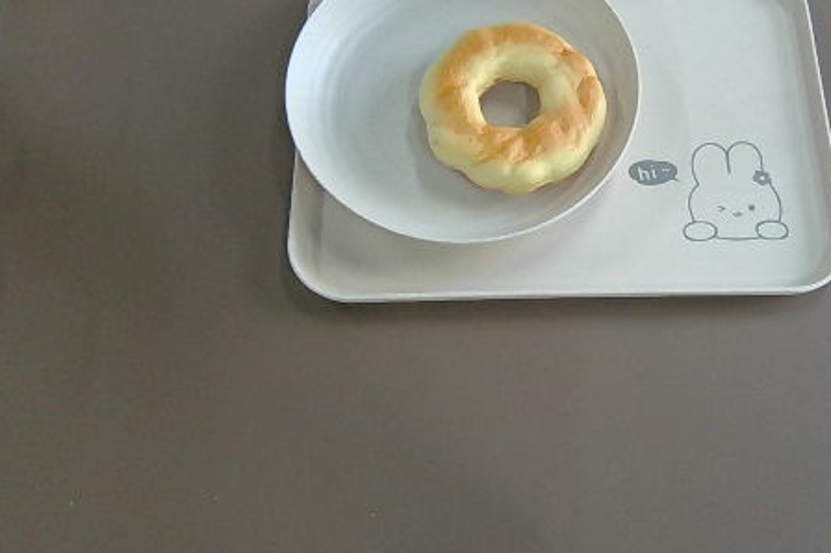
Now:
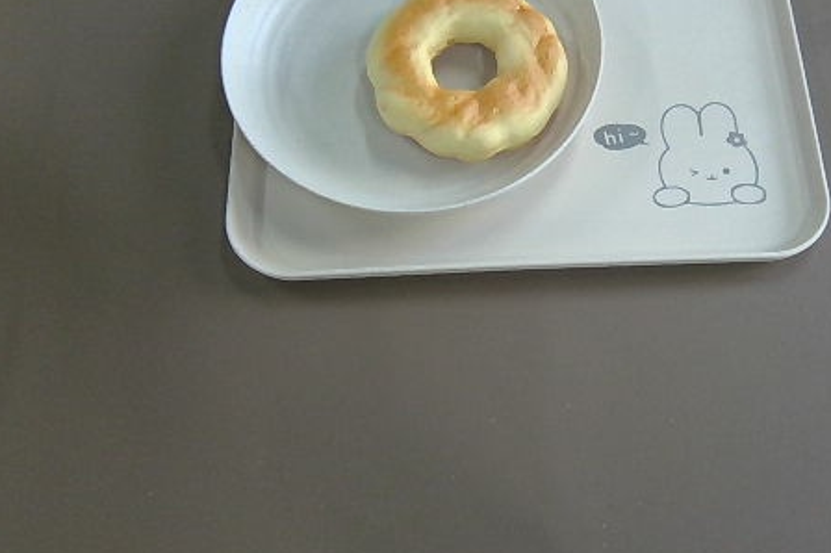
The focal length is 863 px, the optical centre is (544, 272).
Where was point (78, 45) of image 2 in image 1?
[150, 74]
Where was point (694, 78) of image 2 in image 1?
[723, 119]
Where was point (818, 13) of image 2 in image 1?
out of view
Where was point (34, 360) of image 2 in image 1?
[112, 371]
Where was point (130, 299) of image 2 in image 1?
[200, 316]
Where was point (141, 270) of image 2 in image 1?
[210, 288]
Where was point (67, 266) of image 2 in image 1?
[142, 283]
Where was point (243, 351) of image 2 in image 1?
[304, 367]
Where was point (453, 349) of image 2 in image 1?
[496, 370]
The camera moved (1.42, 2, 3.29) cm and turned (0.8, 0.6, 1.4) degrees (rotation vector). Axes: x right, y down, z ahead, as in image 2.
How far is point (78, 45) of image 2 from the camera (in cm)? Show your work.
Match in image 1: (150, 74)
Lens distortion: small
Without the rotation = (150, 74) rotated by (-0.8, -0.6, -1.4) degrees = (136, 96)
Disparity in x = 136 − 78 = 58 px
Pixels from centre = 136 − 544 = -408 px
Depth = (focal length × move right − pixels from centre × move ahead) / disparity = (863 × 1.42 − (-408) × 3.29) / 58 = (1225.46 − (-1342.32)) / 58 = 2567.78 / 58 = 44.3 cm
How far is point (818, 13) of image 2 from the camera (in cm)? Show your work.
Match in image 1: out of view, so can't triangulate
Estimated depth ≈ 47.1 cm
